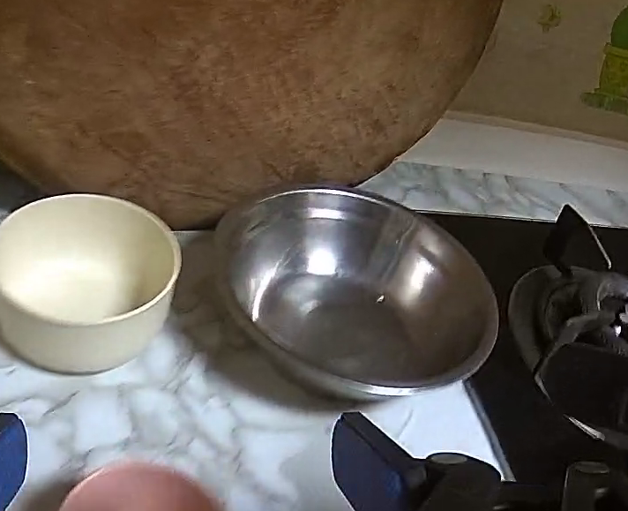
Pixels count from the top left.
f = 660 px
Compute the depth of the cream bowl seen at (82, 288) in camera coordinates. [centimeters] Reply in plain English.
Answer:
About 41 cm.
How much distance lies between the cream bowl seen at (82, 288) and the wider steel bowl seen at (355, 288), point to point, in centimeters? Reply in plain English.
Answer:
About 19 cm apart.
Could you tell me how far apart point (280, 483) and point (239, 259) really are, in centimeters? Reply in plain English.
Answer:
Best guess: 14 cm.
